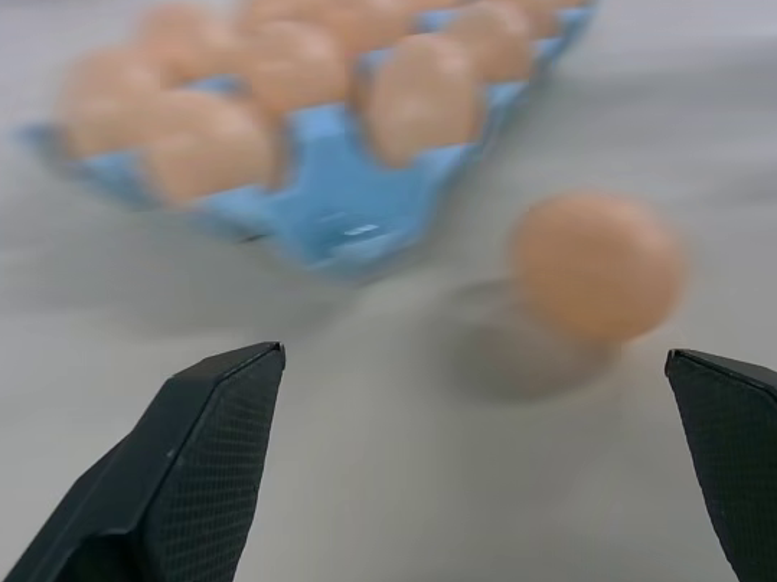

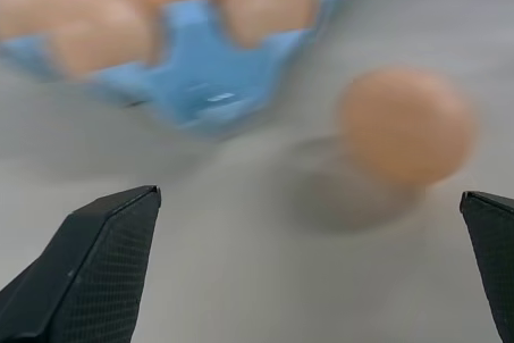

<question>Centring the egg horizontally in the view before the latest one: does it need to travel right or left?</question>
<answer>left</answer>
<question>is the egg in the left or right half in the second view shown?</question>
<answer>right</answer>
